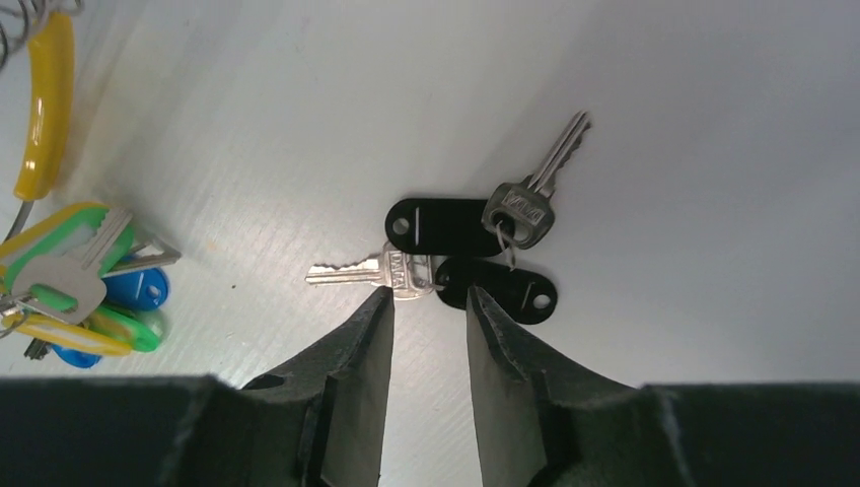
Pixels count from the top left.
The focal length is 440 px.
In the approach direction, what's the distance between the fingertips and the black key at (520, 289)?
11 mm.
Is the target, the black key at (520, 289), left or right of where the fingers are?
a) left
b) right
b
